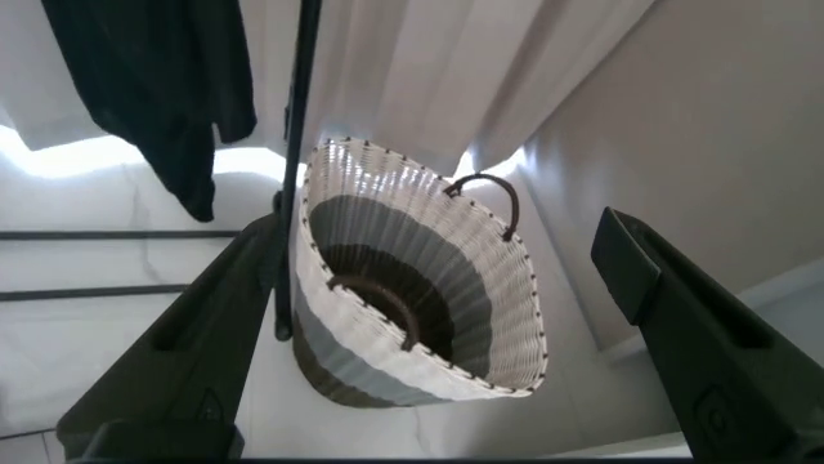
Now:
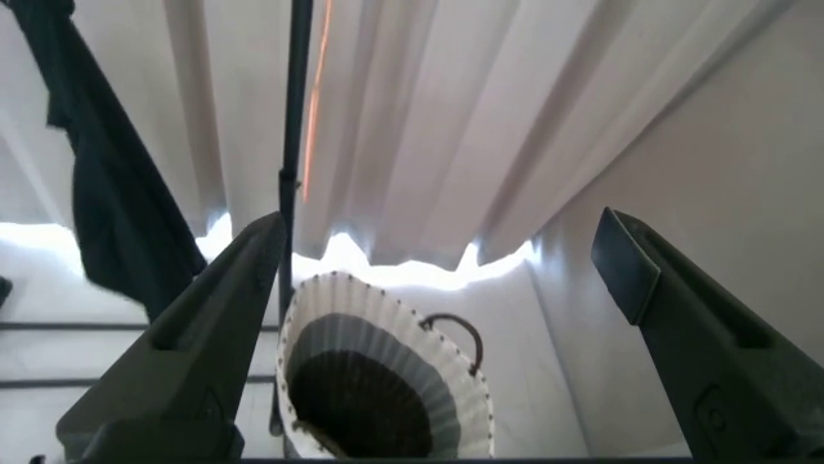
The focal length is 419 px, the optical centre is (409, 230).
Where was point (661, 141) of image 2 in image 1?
[668, 19]
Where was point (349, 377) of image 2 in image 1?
[359, 273]
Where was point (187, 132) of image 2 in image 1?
out of view
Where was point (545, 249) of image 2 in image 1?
[539, 154]
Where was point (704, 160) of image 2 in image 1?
[717, 30]
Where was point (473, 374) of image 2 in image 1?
[507, 239]
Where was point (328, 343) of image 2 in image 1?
[336, 234]
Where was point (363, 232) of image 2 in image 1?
[357, 133]
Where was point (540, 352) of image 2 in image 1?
[540, 255]
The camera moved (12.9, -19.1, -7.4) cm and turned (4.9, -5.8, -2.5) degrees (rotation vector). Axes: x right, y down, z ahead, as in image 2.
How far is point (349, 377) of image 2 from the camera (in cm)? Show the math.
In image 1: (359, 273)
Lens distortion: small
Without the rotation = (359, 273) rotated by (-4.9, 5.8, 2.5) degrees = (399, 308)
Shift in y = 308 - 377 = -69 px
Pixels from centre = 308 - 230 = 78 px
Depth = (focal length * move down - pixels from centre * move ahead) / shift = (419 * (-19.1) - 78 * (-7.4)) / (-69) = (-8002.9 - (-577.2)) / (-69) = -7425.7 / (-69) = 107.6 cm
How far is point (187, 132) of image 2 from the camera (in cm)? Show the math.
In image 1: out of view, so can't triangulate
Estimated depth ~ 98.1 cm
